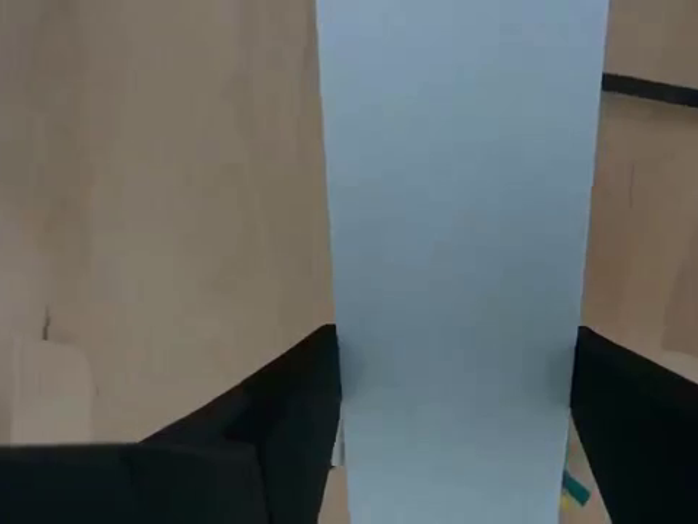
Q: the 3d offset from hand to the flat white cover strip at x=458, y=189 in hand frame
A: Right: 0.0cm; up: 3.5cm; forward: 0.1cm.
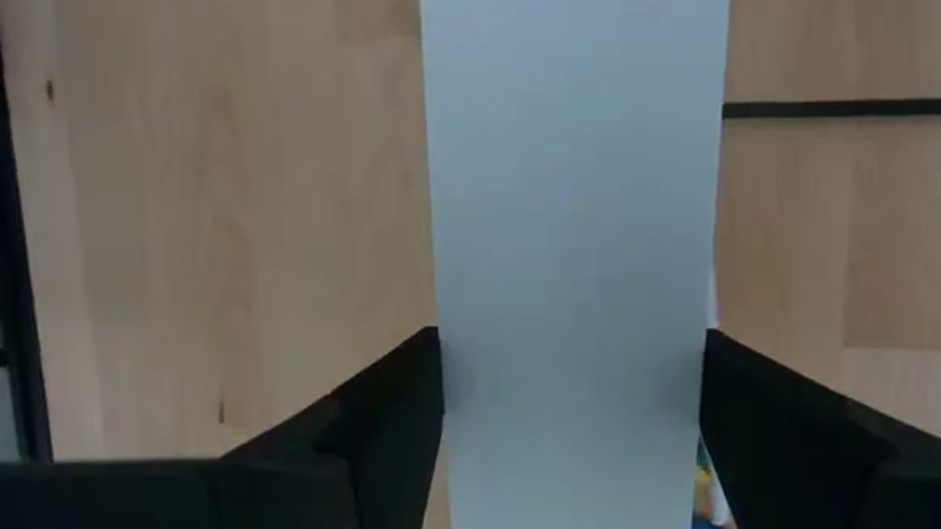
Q: the 3d offset from hand to the flat white cover strip at x=569, y=207 in hand frame
A: Left: 0.1cm; up: 2.9cm; forward: 0.1cm.
